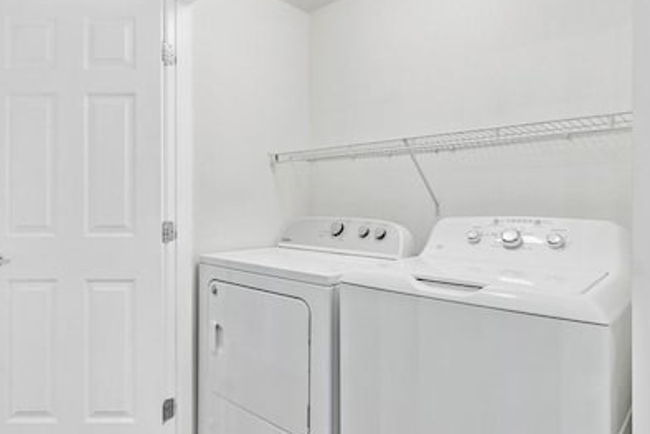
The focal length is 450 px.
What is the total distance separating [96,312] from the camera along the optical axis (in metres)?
1.86

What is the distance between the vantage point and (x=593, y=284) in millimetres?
1263

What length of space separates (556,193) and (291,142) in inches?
54.2

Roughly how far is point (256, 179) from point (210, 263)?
585mm

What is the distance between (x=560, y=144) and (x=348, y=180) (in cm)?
104

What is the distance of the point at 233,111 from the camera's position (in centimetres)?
228

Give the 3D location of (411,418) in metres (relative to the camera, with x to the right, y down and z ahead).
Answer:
(0.23, 0.57, 1.35)

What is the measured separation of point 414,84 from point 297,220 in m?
0.93

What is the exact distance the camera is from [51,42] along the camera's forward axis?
1767 millimetres

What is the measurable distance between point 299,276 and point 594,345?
2.94ft

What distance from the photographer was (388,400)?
1403 mm

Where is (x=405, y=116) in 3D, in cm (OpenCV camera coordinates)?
(39, -52, 236)

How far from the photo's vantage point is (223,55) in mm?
2229

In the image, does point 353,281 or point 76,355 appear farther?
point 76,355

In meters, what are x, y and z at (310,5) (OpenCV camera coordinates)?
(-0.10, -1.28, 2.66)

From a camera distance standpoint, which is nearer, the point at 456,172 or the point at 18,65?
the point at 18,65

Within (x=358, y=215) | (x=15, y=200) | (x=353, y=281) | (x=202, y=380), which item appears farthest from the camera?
(x=358, y=215)

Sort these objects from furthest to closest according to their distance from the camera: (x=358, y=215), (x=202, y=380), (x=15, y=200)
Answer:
(x=358, y=215) > (x=202, y=380) > (x=15, y=200)

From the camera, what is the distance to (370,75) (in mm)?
2482

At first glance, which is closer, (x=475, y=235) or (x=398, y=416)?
(x=398, y=416)

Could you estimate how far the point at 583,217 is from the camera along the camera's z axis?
188 cm

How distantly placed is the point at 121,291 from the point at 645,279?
1788mm

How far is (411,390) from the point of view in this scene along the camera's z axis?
1.35 m
